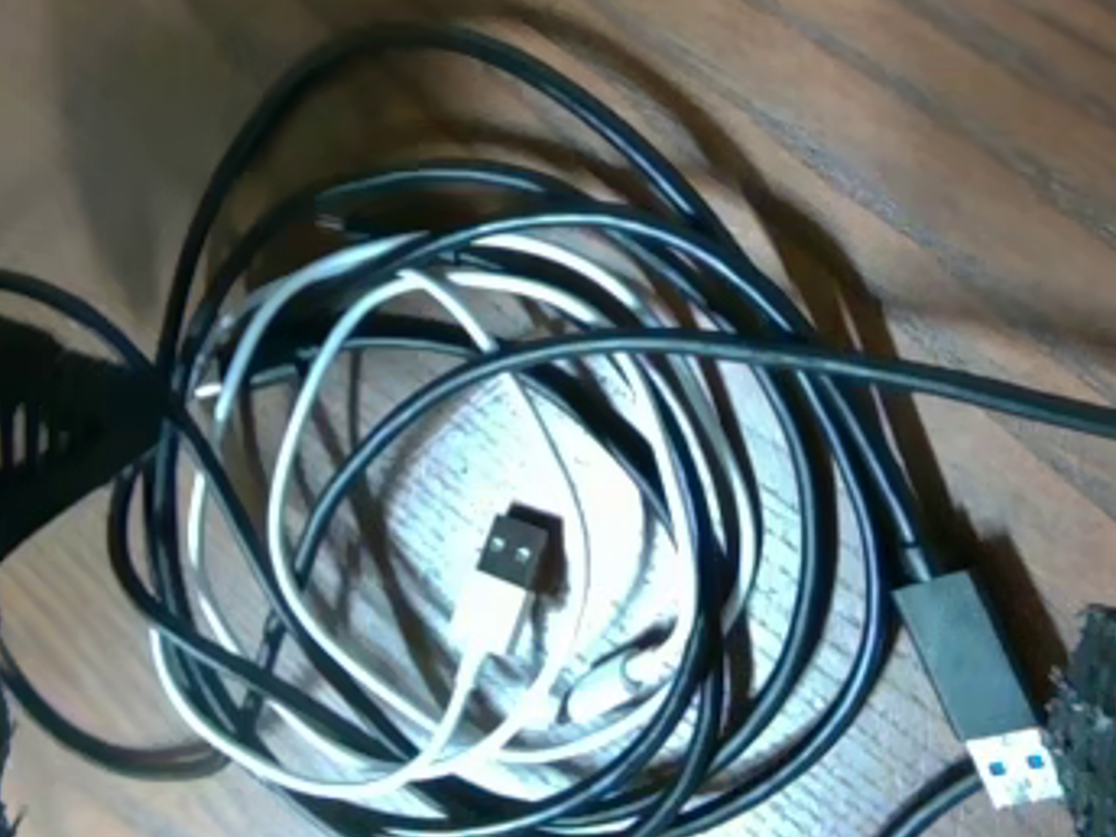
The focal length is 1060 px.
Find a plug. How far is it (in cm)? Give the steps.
Location: (945, 605)
Opposite edges: (933, 582), (1029, 802)
Apparent size = √((1029 − 933)² + (802 − 582)²) = 240 px
Real size ≈ 4.1 cm
Depth = focal length × real size / apparent size = 1060 × 4.1 / 240 = 18.1 cm
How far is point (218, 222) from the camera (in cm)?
24.1
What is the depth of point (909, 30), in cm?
16.8
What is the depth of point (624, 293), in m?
0.193
